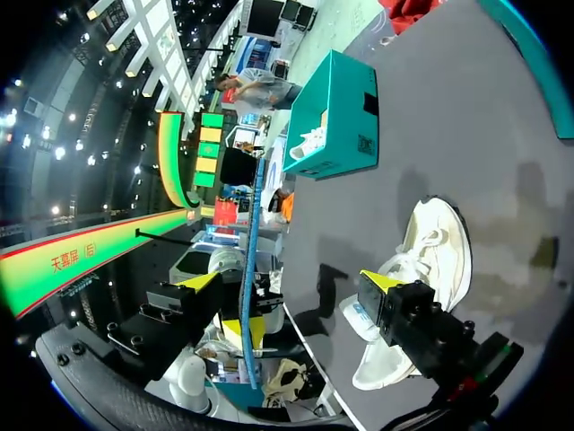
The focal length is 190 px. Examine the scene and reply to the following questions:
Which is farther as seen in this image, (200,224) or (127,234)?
(200,224)

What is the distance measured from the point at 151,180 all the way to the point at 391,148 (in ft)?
26.992

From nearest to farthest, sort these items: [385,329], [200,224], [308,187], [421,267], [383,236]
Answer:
[385,329] < [421,267] < [383,236] < [308,187] < [200,224]

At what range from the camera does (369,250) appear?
388 millimetres

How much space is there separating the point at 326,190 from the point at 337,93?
342mm

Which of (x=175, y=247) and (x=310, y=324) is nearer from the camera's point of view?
(x=310, y=324)

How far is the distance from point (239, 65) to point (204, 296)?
815.5cm

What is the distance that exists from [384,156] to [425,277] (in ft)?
0.938

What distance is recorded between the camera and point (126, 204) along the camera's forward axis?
4.930 m

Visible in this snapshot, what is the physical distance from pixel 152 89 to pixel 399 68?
7.656 m

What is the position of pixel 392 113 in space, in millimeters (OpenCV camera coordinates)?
(233, -211, 345)

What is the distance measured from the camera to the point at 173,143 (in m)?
6.143

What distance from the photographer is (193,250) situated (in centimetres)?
576.2

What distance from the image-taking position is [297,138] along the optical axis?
0.710 m

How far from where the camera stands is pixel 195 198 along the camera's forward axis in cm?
740.9

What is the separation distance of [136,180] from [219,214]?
11.907 feet

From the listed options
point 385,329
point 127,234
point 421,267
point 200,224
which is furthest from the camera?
point 200,224

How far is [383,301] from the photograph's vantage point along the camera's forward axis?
0.076 m

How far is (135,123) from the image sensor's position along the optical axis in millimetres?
4506

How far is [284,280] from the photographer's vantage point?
95.0 centimetres

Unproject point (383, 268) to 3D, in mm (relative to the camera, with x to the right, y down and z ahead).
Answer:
(118, 76, 209)

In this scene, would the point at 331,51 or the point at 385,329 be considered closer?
the point at 385,329

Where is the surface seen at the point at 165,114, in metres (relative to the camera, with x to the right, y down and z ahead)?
(-4.813, -3.608, 5.610)
